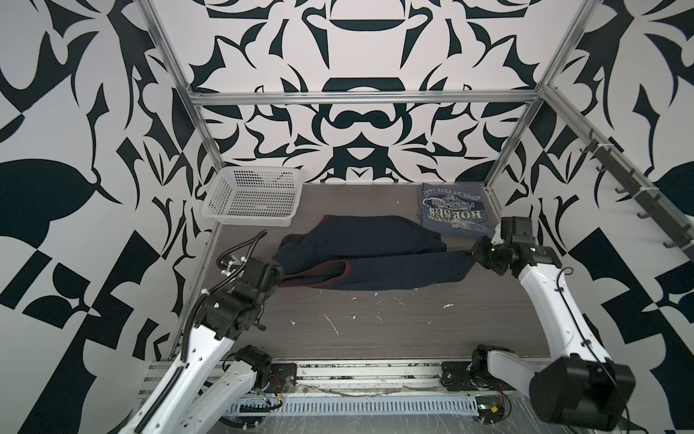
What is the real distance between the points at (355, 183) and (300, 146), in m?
0.298
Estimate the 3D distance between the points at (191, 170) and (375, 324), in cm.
84.2
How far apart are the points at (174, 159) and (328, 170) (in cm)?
58.4
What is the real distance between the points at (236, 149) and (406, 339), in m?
0.961
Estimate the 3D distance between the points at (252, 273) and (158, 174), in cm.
53.0
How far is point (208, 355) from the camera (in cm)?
44.7
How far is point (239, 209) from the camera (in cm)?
113.3
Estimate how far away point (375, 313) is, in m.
0.871
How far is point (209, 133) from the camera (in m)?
1.066
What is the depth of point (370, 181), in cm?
127.8
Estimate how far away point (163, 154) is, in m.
0.847
